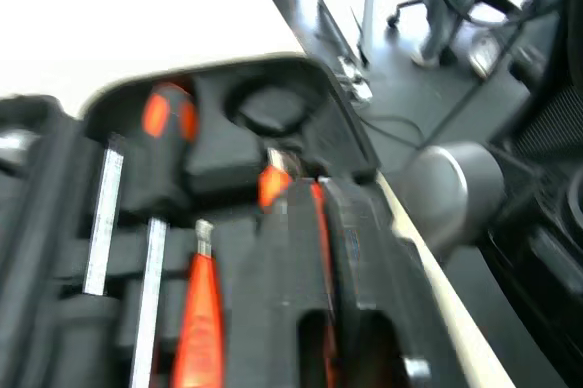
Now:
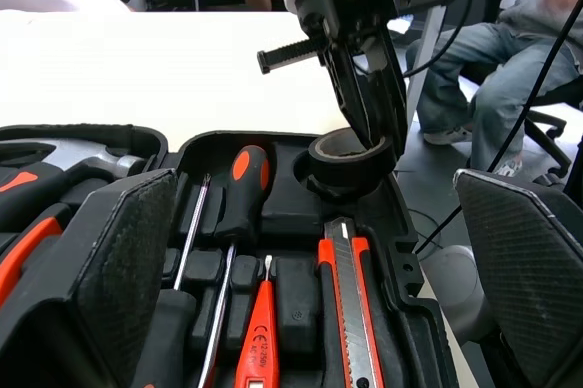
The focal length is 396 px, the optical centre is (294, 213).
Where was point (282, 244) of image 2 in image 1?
[220, 203]
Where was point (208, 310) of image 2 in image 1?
[135, 309]
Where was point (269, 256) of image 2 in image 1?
[202, 224]
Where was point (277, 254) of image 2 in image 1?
[214, 217]
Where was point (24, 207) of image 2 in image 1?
out of view
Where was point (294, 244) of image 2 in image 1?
[235, 200]
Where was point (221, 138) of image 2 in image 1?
[128, 86]
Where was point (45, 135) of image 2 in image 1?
out of view
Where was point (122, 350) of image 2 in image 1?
on the gripper
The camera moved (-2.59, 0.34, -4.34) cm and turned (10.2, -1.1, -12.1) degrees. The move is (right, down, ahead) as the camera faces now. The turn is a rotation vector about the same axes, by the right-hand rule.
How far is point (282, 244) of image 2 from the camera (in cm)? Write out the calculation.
In image 1: (220, 203)
Lens distortion: small
Corrected for the turn = (220, 203) rotated by (-10.2, 1.1, 12.1) degrees = (224, 259)
Disparity in x = 224 − 282 = -58 px
Pixels from centre = 224 − 294 = -70 px
Depth = (focal length × move right − pixels from centre × move ahead) ÷ disparity = (396 × (-2.59) − (-70) × (-4.34)) ÷ (-58) = (-1025.64 − 303.8) ÷ (-58) = -1329.44 ÷ (-58) = 22.9 cm
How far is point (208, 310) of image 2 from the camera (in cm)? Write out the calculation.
In image 1: (135, 309)
Lens distortion: small
Corrected for the turn = (135, 309) rotated by (-10.2, 1.1, 12.1) degrees = (111, 349)
Disparity in x = 111 − 208 = -97 px
Pixels from centre = 111 − 294 = -183 px
Depth = (focal length × move right − pixels from centre × move ahead) ÷ disparity = (396 × (-2.59) − (-183) × (-4.34)) ÷ (-97) = (-1025.64 − 794.22) ÷ (-97) = -1819.86 ÷ (-97) = 18.8 cm
